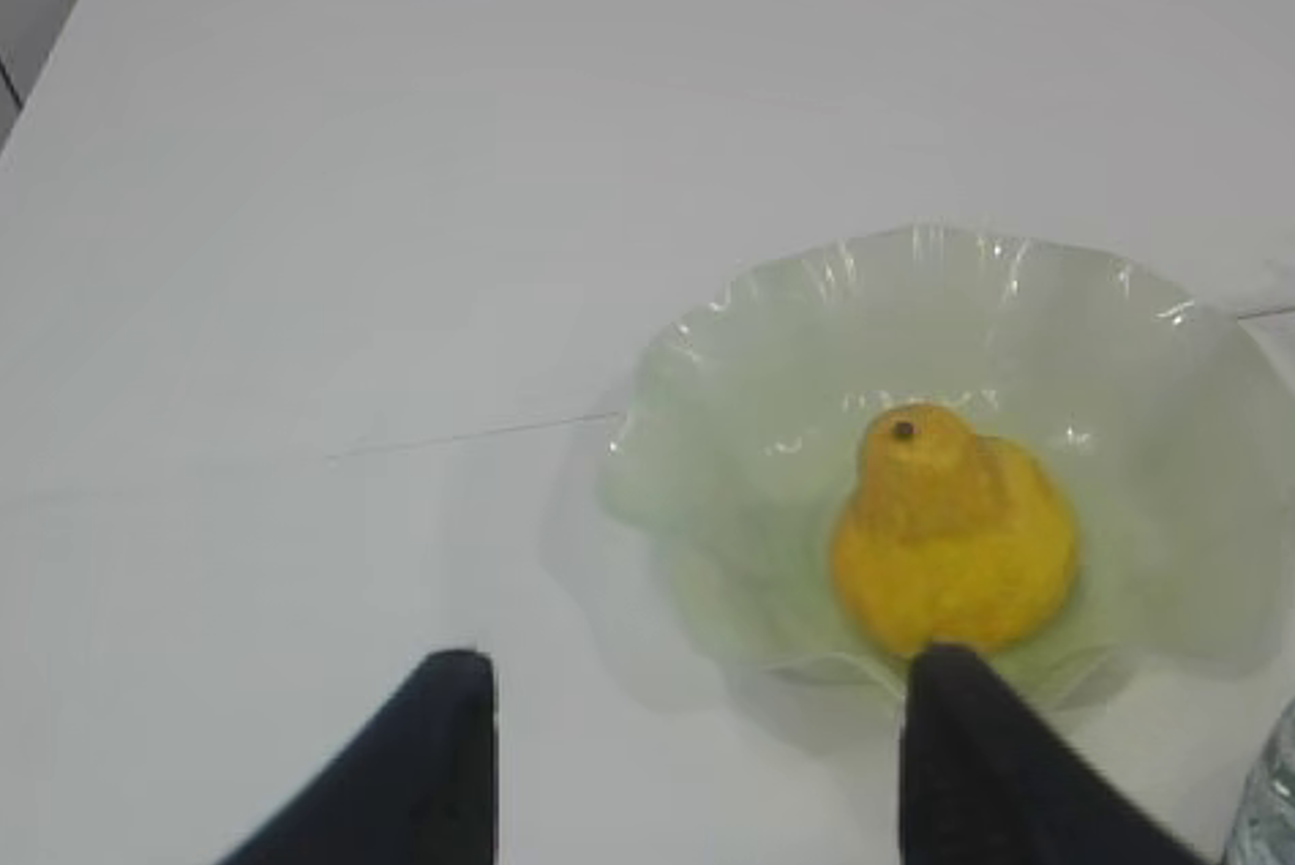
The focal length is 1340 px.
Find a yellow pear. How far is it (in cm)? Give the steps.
Position in the image: (952, 549)
Opposite edges: (847, 509), (1073, 579)
Apparent size = sqrt((1073 - 847)**2 + (579 - 509)**2) = 237 px
Real size ~ 6.8 cm
Depth = focal length * real size / apparent size = 1340 * 6.8 / 237 = 38.4 cm
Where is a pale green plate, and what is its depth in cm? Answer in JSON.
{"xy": [1195, 467], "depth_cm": 43.7}
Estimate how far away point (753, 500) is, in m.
0.472
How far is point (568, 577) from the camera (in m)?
0.464
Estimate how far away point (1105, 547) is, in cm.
44.7
